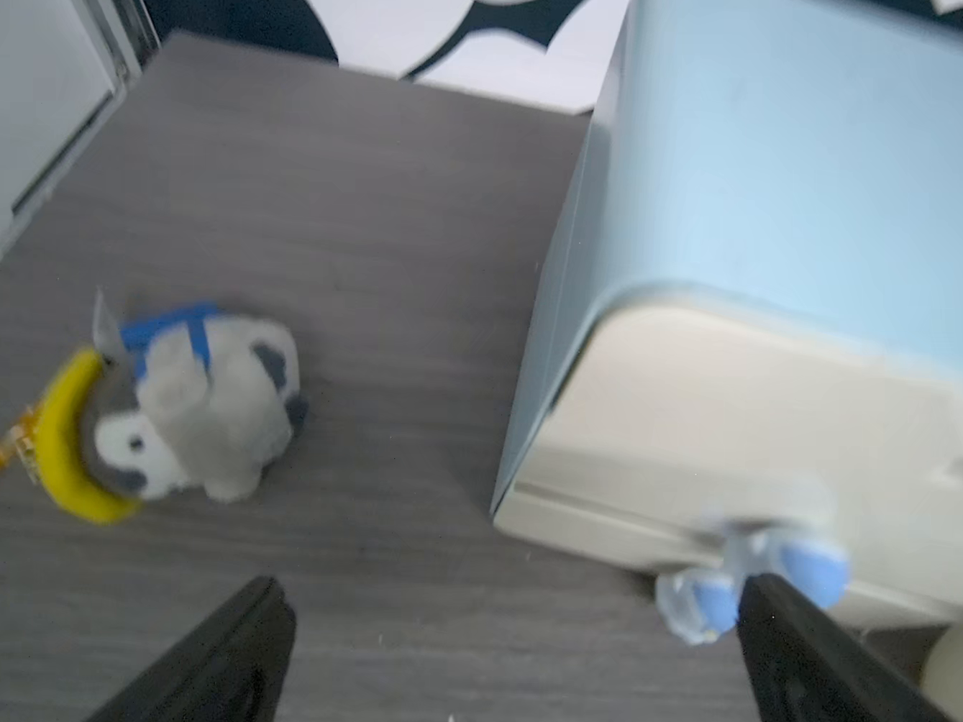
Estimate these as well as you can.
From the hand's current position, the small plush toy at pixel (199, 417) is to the left.
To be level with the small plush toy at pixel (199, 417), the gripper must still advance 7.0 cm.
